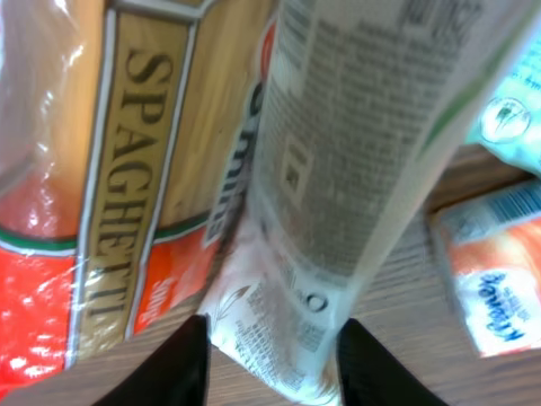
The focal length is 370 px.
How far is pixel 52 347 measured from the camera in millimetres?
97

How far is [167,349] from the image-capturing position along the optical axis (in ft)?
0.24

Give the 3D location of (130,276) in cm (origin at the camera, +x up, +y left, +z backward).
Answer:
(-1.9, 3.6, -9.3)

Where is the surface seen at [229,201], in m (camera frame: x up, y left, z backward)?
(0.001, 0.013, -0.113)

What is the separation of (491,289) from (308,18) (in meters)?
0.11

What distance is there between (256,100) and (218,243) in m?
0.05

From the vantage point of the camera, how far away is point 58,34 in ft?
0.19

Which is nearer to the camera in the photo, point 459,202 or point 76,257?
point 76,257

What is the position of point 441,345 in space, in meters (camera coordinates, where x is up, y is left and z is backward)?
(-0.068, -0.081, -0.172)

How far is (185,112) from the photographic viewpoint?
0.08 meters

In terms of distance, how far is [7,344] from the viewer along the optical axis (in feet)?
0.31

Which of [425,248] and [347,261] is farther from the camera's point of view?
[425,248]

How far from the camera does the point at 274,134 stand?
87 mm

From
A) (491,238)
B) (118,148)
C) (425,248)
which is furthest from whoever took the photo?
(425,248)

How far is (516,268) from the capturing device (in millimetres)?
116

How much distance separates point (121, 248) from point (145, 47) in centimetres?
4.6

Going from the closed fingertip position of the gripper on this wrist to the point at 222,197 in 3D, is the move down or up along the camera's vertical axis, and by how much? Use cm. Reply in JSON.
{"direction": "up", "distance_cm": 3.6}

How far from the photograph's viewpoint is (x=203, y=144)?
0.09 m

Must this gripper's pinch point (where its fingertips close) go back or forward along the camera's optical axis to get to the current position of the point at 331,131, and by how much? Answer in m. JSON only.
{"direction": "back", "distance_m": 0.026}

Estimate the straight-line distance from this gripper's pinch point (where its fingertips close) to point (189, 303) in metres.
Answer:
0.09

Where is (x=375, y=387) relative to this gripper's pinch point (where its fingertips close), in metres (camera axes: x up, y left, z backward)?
(0.003, -0.017, 0.034)

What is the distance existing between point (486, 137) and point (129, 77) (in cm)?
9.6

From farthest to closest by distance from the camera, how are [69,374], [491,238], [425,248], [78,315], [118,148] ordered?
[69,374], [425,248], [491,238], [78,315], [118,148]

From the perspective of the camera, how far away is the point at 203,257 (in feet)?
0.38

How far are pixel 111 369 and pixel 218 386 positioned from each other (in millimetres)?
62

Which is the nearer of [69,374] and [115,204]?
[115,204]
